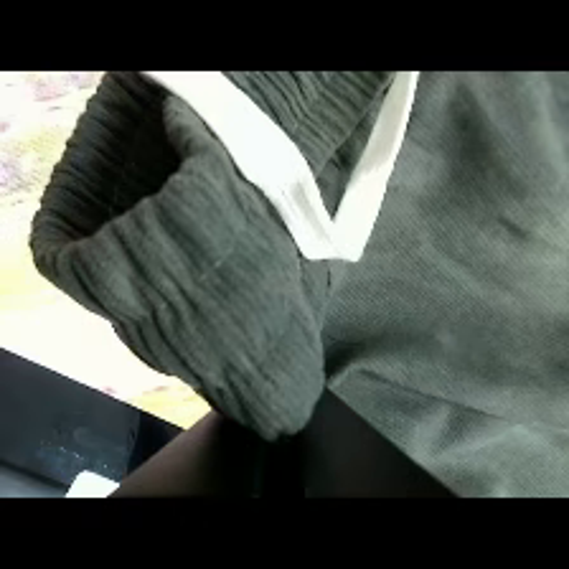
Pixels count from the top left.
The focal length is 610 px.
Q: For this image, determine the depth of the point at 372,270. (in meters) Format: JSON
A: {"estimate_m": 0.178}
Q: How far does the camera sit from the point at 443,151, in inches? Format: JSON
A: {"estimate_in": 7.0}
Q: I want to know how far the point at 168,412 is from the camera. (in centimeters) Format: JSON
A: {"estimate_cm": 22.5}
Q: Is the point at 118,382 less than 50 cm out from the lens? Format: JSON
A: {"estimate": true}
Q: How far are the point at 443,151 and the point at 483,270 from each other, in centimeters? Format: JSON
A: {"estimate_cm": 3.8}
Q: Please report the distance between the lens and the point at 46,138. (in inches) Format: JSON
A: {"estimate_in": 7.6}
